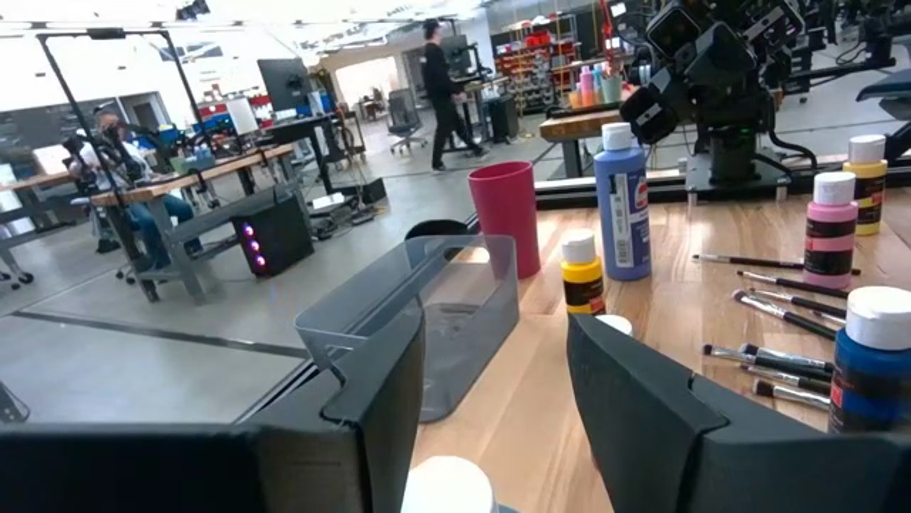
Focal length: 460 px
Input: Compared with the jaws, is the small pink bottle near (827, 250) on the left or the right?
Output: Hmm, right.
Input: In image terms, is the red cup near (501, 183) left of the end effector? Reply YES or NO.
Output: NO.
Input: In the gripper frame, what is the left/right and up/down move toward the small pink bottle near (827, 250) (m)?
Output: Shift 0.309 m right and 0.071 m down.
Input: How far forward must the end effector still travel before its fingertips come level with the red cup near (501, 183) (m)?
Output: Estimated 0.411 m.
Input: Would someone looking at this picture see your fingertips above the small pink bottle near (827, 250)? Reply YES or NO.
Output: NO.
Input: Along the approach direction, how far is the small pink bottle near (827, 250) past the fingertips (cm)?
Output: I'd say 28.0 cm.
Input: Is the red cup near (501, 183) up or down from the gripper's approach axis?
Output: It's down in the gripper's frame.
